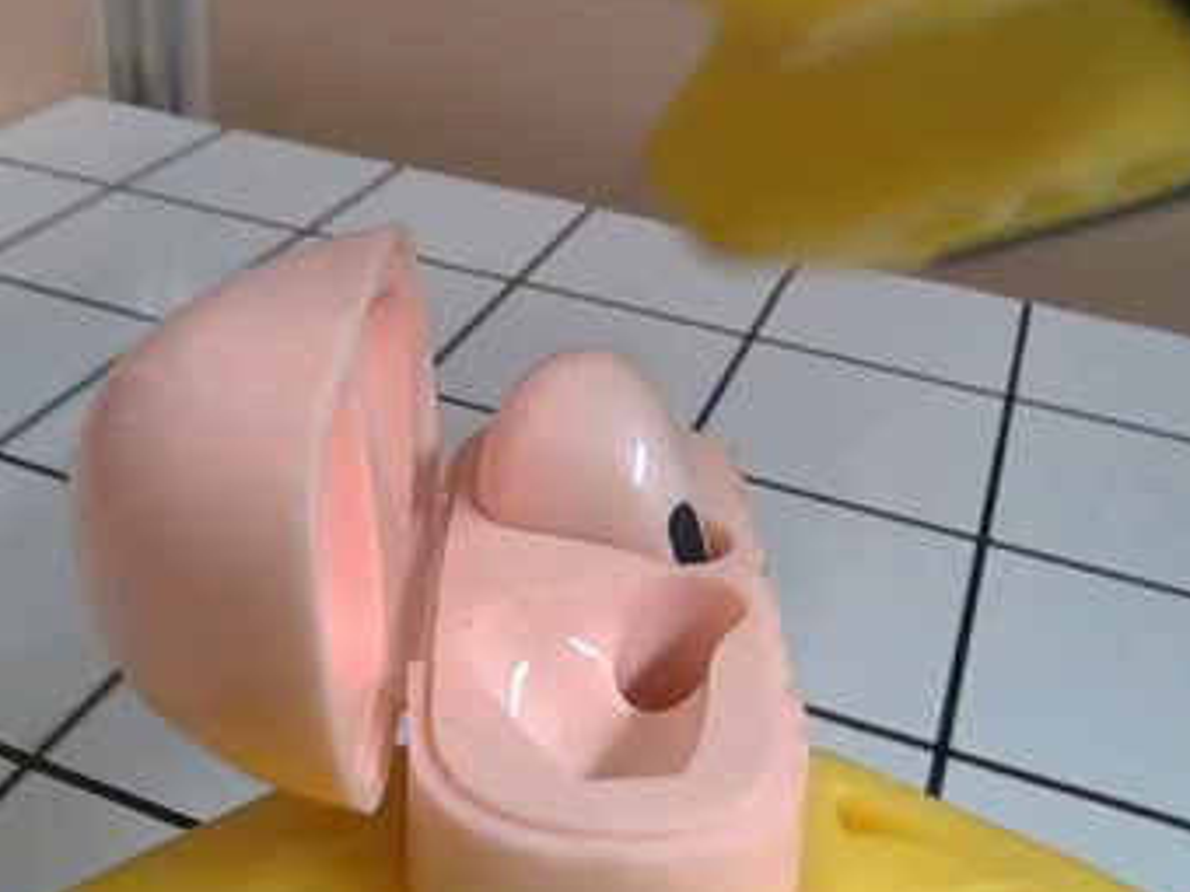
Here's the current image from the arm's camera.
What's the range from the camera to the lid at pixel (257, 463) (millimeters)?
62
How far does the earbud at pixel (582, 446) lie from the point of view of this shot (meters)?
0.084
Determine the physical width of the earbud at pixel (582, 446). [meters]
0.012
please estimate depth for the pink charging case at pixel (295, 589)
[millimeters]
60
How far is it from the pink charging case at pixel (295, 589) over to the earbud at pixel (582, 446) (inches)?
1.1
